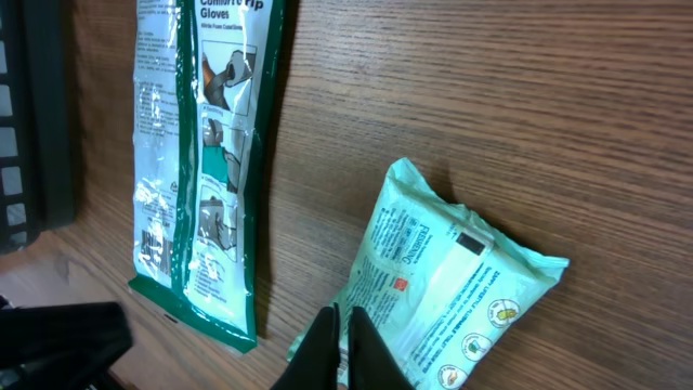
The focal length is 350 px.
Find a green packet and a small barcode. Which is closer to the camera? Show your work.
Green packet: at (448, 282), depth ≈ 15.0 cm
Small barcode: at (157, 249), depth ≈ 28.0 cm
Compare the depths: 15.0 < 28.0
Closer: green packet
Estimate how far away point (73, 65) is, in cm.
33.0
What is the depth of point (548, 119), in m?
0.14
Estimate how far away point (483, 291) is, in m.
0.14
